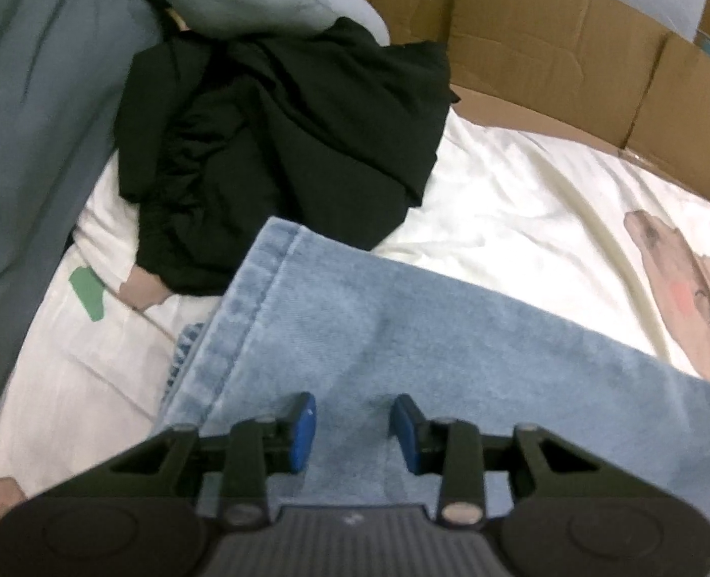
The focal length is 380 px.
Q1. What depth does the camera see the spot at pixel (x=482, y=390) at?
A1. About 6.9 inches.

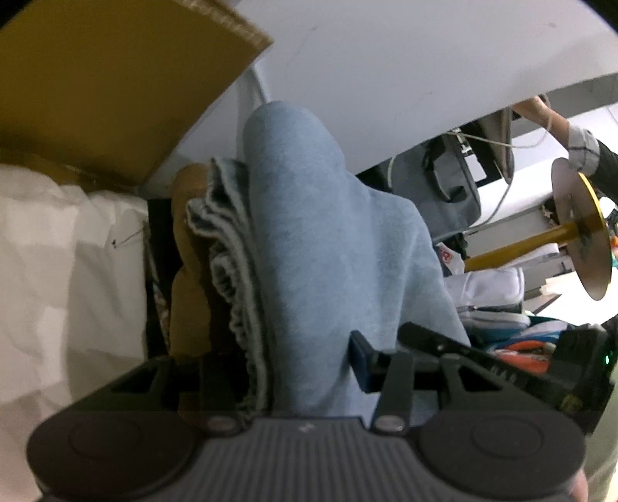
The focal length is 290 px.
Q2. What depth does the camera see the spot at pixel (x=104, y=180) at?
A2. About 8.5 inches.

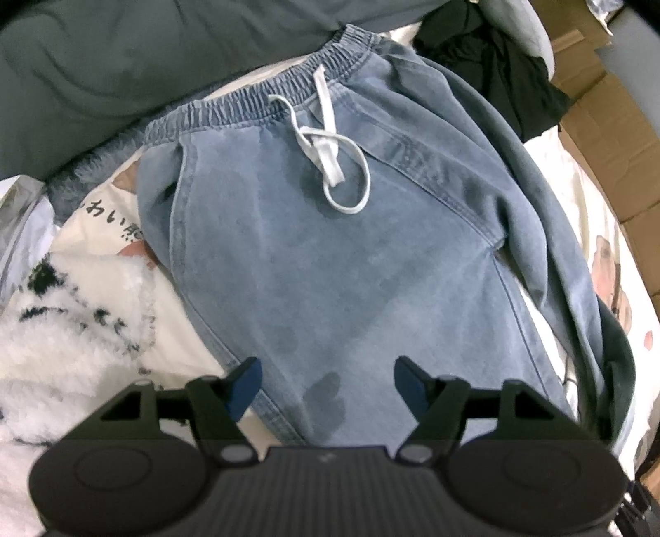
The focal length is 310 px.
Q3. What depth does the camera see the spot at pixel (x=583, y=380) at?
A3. About 12.1 inches.

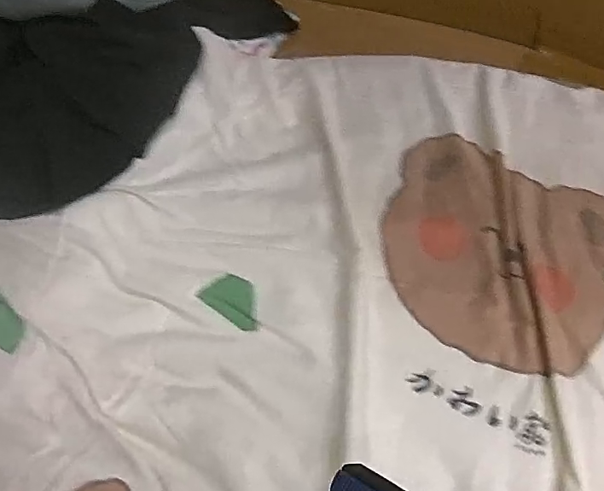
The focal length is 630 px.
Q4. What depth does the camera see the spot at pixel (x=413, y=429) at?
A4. About 15.6 inches.

